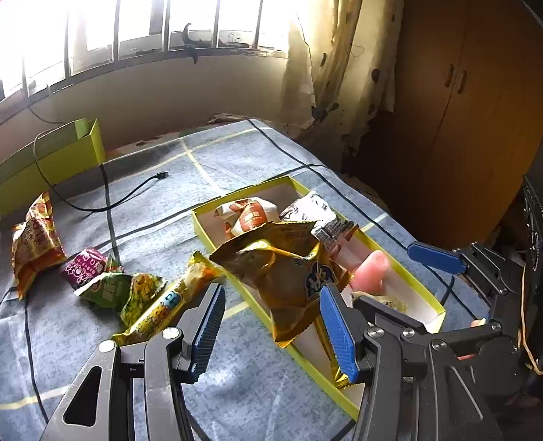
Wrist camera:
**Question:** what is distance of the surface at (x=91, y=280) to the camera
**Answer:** 17.3 centimetres

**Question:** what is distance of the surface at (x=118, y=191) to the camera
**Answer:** 31.0 centimetres

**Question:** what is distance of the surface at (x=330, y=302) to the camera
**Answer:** 9.9 centimetres

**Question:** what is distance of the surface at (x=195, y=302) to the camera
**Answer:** 20.1 centimetres

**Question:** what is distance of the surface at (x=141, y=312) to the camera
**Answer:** 17.7 centimetres

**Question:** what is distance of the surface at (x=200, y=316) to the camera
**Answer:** 8.6 centimetres

